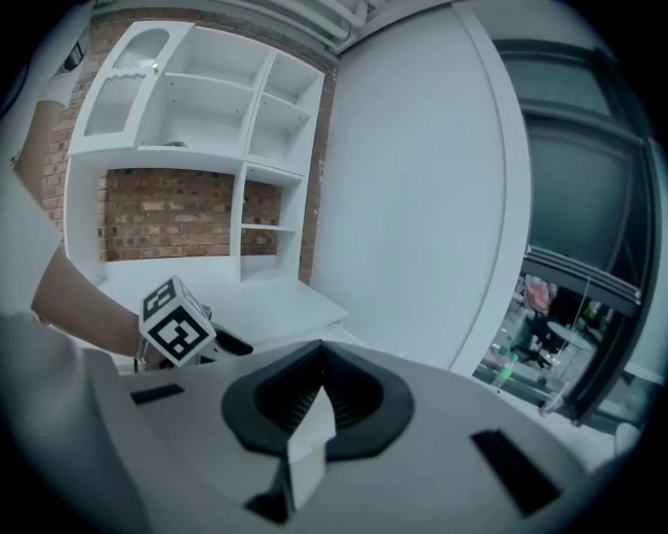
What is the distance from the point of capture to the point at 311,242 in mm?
1140

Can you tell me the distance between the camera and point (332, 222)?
1.00 m

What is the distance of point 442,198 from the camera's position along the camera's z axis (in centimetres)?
51.8

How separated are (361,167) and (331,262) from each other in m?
0.60

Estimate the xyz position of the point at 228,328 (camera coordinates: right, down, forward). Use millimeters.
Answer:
(-258, 157, 349)

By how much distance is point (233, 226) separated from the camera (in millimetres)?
625

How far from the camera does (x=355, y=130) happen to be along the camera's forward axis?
0.78 m

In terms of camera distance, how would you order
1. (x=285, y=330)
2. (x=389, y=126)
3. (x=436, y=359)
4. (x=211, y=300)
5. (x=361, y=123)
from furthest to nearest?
(x=361, y=123) → (x=389, y=126) → (x=436, y=359) → (x=211, y=300) → (x=285, y=330)

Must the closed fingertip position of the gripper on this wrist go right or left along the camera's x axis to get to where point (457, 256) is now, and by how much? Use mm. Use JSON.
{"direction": "right", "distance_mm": 492}

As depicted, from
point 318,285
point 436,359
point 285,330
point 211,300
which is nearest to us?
point 285,330

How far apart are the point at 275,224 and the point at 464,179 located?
971 mm

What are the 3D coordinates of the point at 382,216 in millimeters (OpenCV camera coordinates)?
(261, -247, 731)

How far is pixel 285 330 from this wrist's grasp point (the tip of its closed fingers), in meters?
0.33

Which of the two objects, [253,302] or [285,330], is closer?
[285,330]

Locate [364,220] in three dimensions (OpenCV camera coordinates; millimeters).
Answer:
(190, -247, 813)

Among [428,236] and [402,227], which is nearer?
[428,236]

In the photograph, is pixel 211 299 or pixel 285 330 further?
pixel 211 299

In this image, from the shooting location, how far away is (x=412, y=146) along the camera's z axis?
564 millimetres

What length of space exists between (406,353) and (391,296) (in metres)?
0.29

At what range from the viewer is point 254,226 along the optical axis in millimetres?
584

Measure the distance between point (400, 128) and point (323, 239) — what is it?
2.607ft

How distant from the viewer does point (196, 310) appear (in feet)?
0.48

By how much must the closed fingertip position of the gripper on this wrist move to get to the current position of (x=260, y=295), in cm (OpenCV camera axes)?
(-24.8, 5.5, 44.8)

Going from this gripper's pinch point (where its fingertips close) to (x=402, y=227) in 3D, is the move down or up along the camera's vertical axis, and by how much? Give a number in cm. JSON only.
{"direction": "up", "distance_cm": 22.8}

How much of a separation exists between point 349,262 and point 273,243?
477 mm

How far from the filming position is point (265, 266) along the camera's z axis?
34.26 inches

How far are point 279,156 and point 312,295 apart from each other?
761mm
